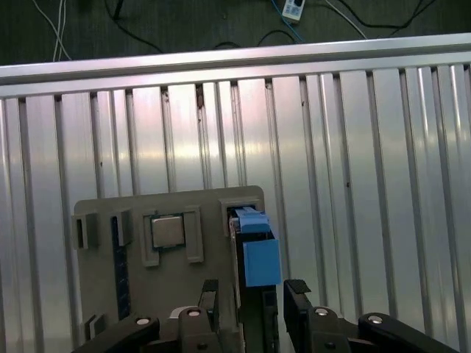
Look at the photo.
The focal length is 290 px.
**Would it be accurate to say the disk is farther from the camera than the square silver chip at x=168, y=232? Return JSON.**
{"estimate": "no"}

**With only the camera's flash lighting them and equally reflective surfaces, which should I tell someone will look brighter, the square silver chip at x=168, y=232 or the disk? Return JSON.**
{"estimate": "the disk"}

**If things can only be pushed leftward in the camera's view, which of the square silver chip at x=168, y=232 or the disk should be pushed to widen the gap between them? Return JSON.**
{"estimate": "the square silver chip"}

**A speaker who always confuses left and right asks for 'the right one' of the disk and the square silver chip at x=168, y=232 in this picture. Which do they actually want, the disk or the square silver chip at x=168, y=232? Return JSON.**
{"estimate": "the square silver chip"}

